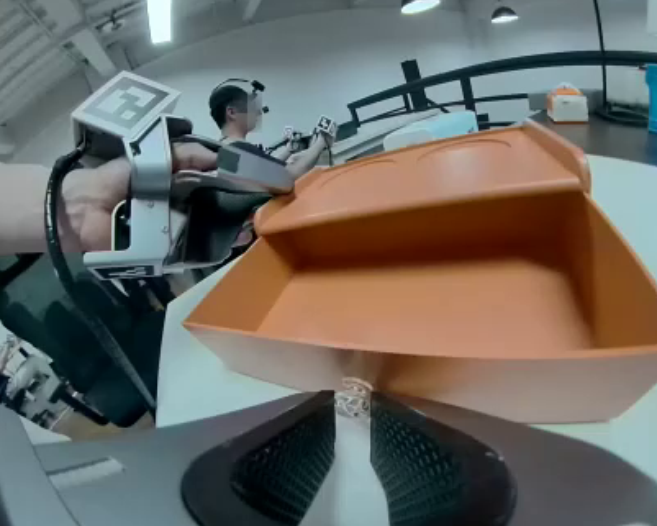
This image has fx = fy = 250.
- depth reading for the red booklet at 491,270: No red booklet in this image
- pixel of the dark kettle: No dark kettle in view
